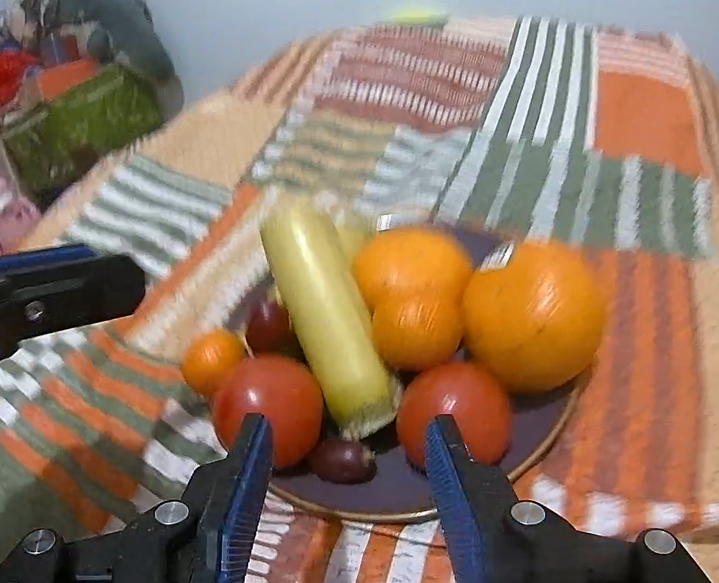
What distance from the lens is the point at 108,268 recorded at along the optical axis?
114mm

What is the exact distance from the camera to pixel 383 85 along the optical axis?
0.434 metres

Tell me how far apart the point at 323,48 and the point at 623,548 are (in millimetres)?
549

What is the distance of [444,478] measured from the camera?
9.7cm

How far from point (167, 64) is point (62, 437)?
148.7cm

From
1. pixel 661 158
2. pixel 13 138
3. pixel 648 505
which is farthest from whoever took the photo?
pixel 13 138

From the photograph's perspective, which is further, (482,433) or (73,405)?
(73,405)

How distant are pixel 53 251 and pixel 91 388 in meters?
0.157

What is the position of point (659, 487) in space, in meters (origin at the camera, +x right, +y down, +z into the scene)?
(0.129, 0.081, 0.149)

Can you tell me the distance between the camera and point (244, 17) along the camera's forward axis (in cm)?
120.9

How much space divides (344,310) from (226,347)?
5.9cm

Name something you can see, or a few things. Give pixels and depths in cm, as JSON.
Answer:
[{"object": "striped patchwork cloth", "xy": [652, 287], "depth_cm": 23.5}, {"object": "fruit plate", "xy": [535, 448], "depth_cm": 16.9}]

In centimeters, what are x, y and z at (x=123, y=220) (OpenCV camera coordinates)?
(-20.8, -6.6, 36.2)

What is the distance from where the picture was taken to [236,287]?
282mm

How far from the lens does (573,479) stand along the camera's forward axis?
0.162 m

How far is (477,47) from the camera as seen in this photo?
18.56 inches

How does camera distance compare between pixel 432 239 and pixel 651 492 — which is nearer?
pixel 651 492

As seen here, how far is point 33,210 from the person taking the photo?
2.635 ft
